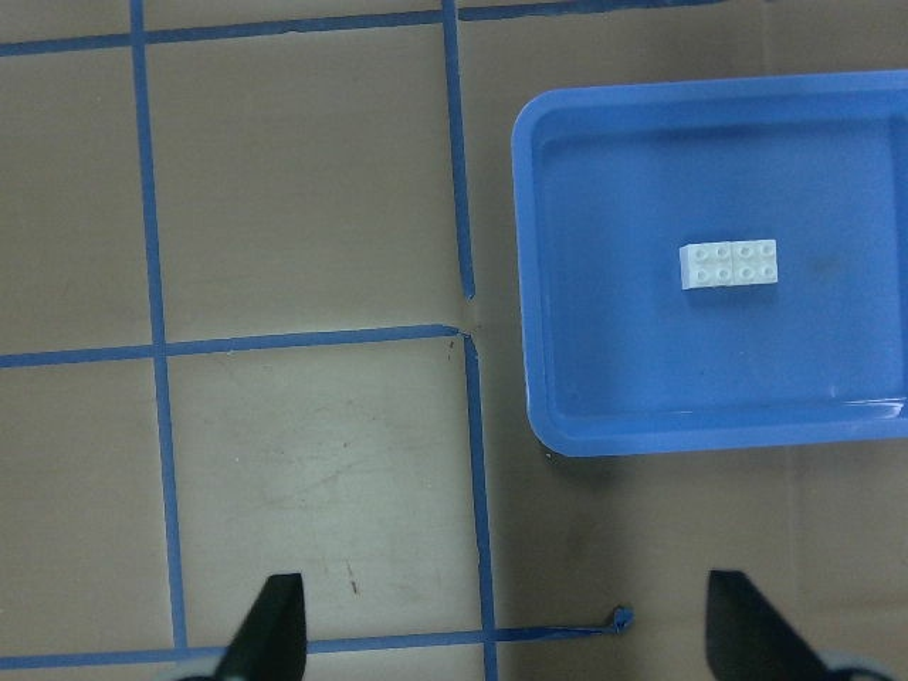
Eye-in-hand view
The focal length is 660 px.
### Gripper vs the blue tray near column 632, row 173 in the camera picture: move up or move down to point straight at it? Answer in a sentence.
To aim directly at the blue tray, the end effector must shift, in its own camera frame, up.

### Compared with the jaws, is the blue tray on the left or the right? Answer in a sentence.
The lateral correction needed for the blue tray is to the right.

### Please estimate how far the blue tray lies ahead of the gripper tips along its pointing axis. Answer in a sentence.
The blue tray lies ahead of the gripper tips, along the gripper axis, by 35.9 centimeters.

